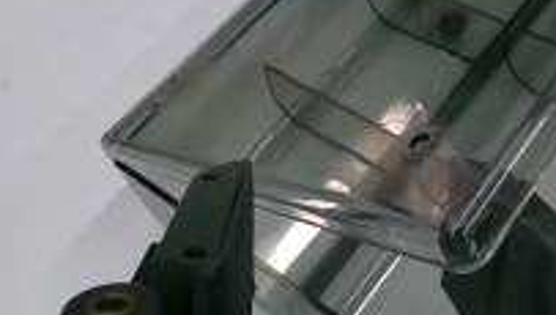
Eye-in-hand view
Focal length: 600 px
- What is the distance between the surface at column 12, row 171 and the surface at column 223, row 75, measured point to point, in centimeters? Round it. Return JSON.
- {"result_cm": 10}
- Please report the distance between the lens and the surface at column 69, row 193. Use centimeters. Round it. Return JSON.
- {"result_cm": 22}
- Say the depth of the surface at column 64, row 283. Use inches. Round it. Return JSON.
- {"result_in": 8}
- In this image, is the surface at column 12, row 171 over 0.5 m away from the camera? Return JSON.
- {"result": false}
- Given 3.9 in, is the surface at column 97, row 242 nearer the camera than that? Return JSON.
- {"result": false}
